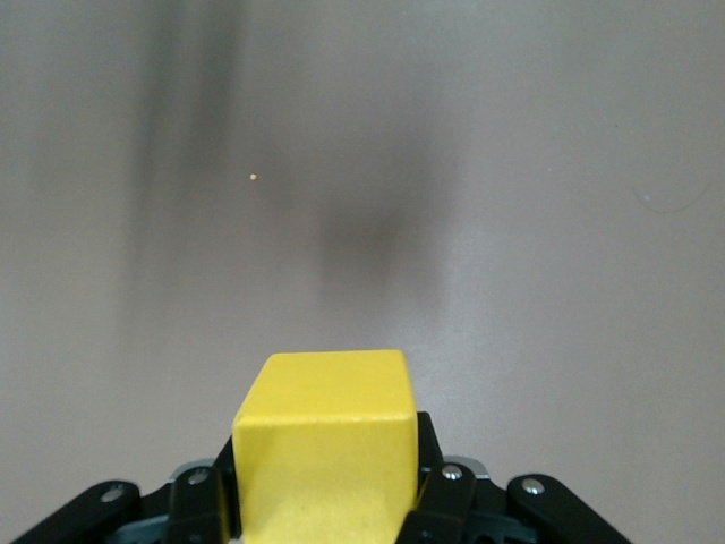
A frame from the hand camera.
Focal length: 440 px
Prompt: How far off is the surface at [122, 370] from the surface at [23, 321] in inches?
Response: approximately 4 inches

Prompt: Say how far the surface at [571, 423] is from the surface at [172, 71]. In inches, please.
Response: approximately 16 inches

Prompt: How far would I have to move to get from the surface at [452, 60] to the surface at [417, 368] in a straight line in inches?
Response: approximately 9 inches

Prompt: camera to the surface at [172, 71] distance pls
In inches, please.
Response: approximately 13 inches

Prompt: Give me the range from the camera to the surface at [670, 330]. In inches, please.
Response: approximately 13 inches

